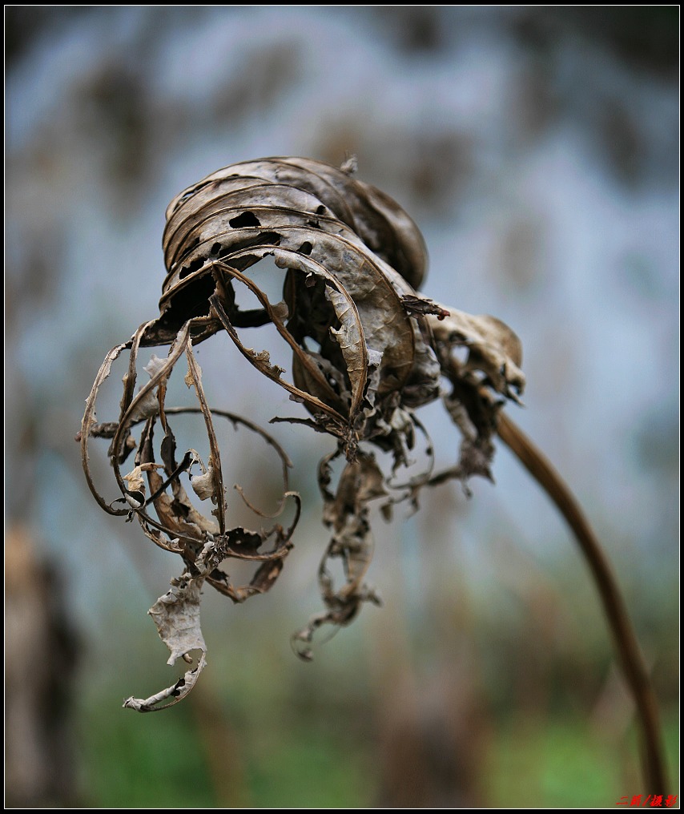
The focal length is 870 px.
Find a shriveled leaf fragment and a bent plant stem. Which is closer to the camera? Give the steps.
Shriveled leaf fragment: at (325, 376), depth ≈ 21.2 cm
Bent plant stem: at (609, 598), depth ≈ 27.8 cm
Compare the depths: 21.2 < 27.8
Closer to the camera: shriveled leaf fragment
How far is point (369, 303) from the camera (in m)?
0.204
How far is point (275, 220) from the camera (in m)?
0.201
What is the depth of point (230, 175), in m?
0.209
